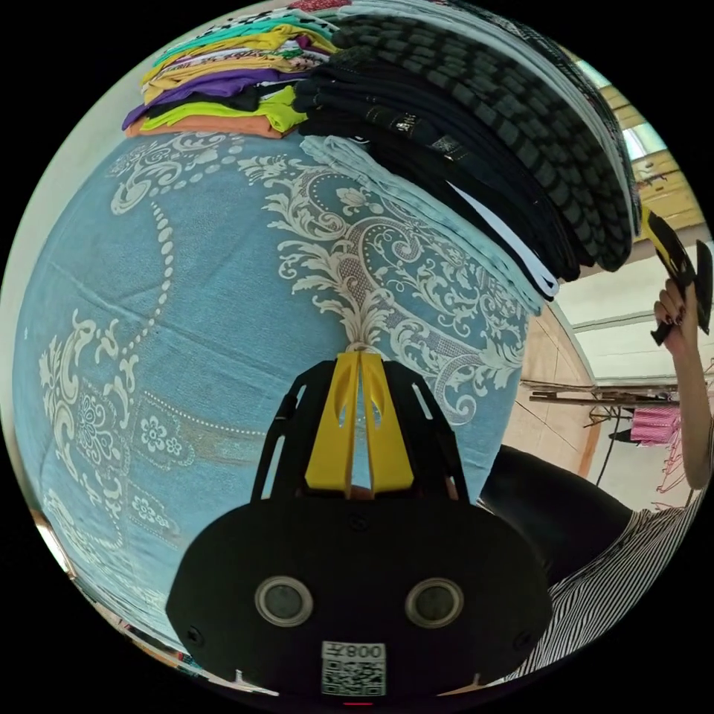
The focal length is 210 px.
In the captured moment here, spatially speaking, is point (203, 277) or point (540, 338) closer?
point (203, 277)

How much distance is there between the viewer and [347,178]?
206mm

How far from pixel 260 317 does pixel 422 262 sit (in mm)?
185

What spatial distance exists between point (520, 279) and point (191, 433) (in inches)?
16.73

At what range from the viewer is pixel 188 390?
0.149 metres

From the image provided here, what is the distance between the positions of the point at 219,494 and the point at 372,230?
314 mm

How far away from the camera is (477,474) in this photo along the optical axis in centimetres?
22.0

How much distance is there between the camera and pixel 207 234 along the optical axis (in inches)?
6.28

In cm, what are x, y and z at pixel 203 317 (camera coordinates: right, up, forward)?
(-14.2, 4.2, 15.7)

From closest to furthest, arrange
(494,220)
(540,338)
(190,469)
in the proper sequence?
(190,469)
(494,220)
(540,338)

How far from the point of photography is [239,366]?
16.4 cm

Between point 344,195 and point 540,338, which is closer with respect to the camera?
point 344,195

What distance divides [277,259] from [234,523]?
0.668 ft

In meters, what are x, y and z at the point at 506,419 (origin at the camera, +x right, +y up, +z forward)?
(0.199, -0.075, 0.240)

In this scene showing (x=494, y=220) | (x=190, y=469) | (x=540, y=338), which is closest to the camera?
(x=190, y=469)

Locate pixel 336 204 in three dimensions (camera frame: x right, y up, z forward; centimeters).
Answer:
(-2.7, 18.3, 19.9)

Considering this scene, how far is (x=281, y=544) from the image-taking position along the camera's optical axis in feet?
0.131

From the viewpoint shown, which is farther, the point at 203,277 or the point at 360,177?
the point at 360,177

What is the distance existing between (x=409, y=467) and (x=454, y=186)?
26.0cm

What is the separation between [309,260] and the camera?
0.612ft

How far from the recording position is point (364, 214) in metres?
0.207

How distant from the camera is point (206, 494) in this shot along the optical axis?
0.143 metres

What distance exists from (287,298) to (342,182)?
0.570 ft
